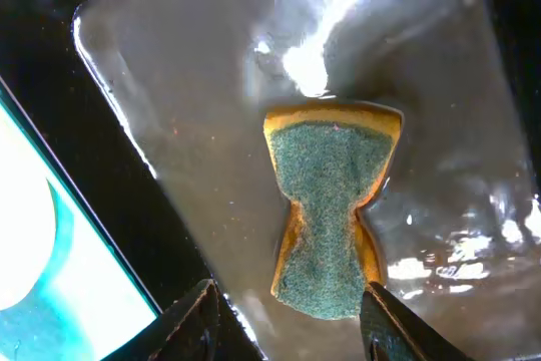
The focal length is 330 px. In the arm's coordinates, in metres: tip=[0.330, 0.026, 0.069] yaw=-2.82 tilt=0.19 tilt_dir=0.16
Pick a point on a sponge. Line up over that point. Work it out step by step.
Sponge: at (333, 205)
Going straight down, the gripper lands at: (307, 223)
Error right in the image ≈ 0.010 m
Error up in the image ≈ 0.009 m
Image right, in the arm's axes = (cos(yaw), sin(yaw)) = (cos(-2.82), sin(-2.82)) = (-0.949, -0.316)
Image up, in the arm's axes = (-sin(yaw), cos(yaw)) = (0.316, -0.949)
Move = error right × image right + error up × image up = 0.010 × (-0.949, -0.316) + 0.009 × (0.316, -0.949) = (-0.007, -0.012) m
New position = tip + move = (0.330, 0.026) + (-0.007, -0.012) = (0.323, 0.014) m
Distance to move = √((-0.007)² + (-0.012)²) = 0.014 m
Lined up already (within 0.02 m)? 0.014 < 0.02, so yes
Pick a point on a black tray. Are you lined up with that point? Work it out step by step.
Black tray: at (170, 210)
Going straight down, the gripper lands at: (307, 223)
Error right in the image ≈ -0.079 m
Error up in the image ≈ -0.017 m, ignoring height (the point only appears above the landing spot because of the viewpoint)
Image right, in the arm's axes = (cos(yaw), sin(yaw)) = (cos(-2.82), sin(-2.82)) = (-0.949, -0.316)
Image up, in the arm's axes = (-sin(yaw), cos(yaw)) = (0.316, -0.949)
Move = error right × image right + error up × image up = -0.079 × (-0.949, -0.316) + (-0.017) × (0.316, -0.949) = (0.070, 0.041) m
New position = tip + move = (0.330, 0.026) + (0.070, 0.041) = (0.400, 0.067) m
Distance to move = √(0.070² + 0.041²) = 0.081 m
Lined up (within 0.02 m)? 0.081 ≥ 0.02, so no
